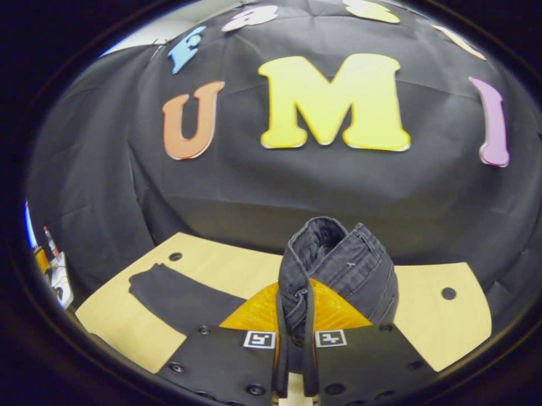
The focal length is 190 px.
**Question:** How far is the surface at (x=261, y=333) from where the picture was taken (cm)? Tell me briefly.
**Answer:** It's 6.3 cm away.

**Question:** How far is the surface at (x=143, y=224) from where the picture was taken (cm)? Tell me briefly.
**Answer:** It's 68.3 cm away.

**Question:** How far is the surface at (x=244, y=97) from where the picture was taken (cm)? Tell me briefly.
**Answer:** It's 42.8 cm away.

**Question:** How far is the surface at (x=420, y=105) from where the picture was taken (cm)? Tell me briefly.
**Answer:** It's 25.0 cm away.

**Question:** How far is the surface at (x=223, y=103) from where the picture was taken (cm)? Tell me briefly.
**Answer:** It's 45.4 cm away.

**Question:** How far is the surface at (x=340, y=161) from where the picture was taken (cm)? Tell me briefly.
**Answer:** It's 38.8 cm away.

